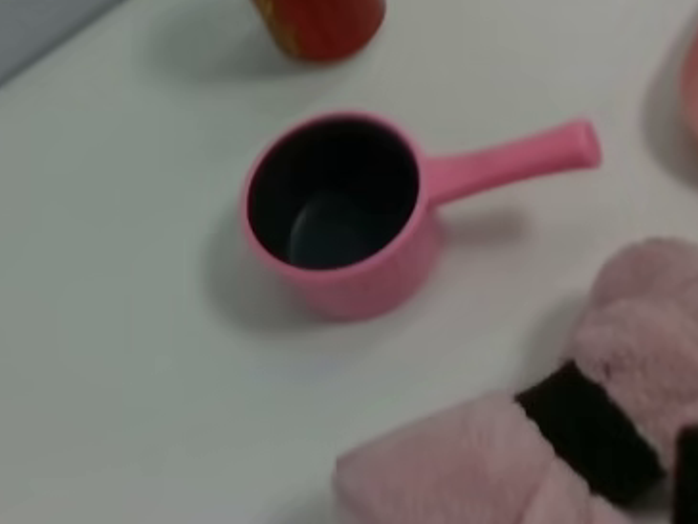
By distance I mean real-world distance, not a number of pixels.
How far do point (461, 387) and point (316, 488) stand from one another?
3.06 inches

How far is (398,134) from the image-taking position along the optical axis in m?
0.517

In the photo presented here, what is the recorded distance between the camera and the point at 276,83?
633 mm

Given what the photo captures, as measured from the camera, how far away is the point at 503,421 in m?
0.443

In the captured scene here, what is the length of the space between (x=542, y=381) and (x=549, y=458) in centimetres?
3.7

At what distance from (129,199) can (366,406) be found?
189 millimetres

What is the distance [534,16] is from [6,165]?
1.020ft

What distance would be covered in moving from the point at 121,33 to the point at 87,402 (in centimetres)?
23.7

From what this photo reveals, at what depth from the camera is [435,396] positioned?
522mm

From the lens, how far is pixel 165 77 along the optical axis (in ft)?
2.169

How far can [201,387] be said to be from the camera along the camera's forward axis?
560mm

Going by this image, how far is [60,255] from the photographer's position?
62.5cm

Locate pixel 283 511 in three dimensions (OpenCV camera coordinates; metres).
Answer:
(-0.029, 0.109, 0.518)

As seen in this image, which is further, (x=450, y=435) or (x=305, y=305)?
(x=305, y=305)

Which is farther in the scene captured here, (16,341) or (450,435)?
(16,341)

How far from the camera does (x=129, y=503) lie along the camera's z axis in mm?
543

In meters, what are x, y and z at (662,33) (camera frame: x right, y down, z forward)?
(0.150, -0.110, 0.572)

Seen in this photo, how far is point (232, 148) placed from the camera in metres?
0.621

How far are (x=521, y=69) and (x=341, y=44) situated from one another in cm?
9.4

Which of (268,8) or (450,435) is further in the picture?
(268,8)

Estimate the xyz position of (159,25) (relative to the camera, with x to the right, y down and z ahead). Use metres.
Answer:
(-0.113, -0.141, 0.683)
